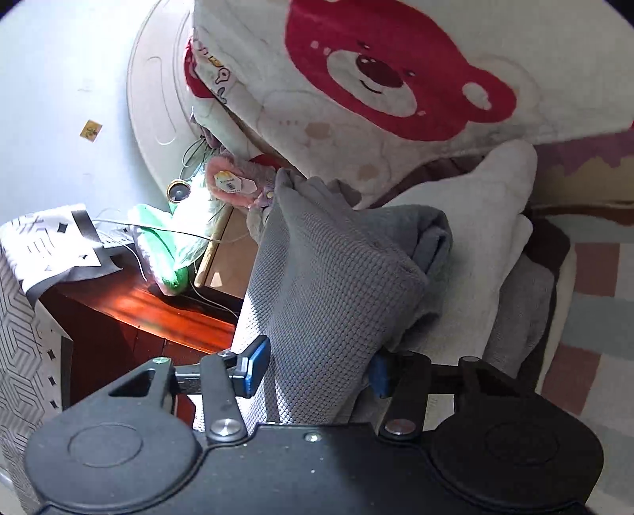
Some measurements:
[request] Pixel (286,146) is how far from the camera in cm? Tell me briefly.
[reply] About 45.8 cm.
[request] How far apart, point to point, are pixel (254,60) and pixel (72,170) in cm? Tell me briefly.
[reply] It comes to 96.7 cm.
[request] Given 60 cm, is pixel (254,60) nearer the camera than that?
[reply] yes
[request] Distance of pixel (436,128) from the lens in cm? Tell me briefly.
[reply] That's 28.3 cm.
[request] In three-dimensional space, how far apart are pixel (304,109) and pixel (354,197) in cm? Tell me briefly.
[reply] I get 16.2 cm.
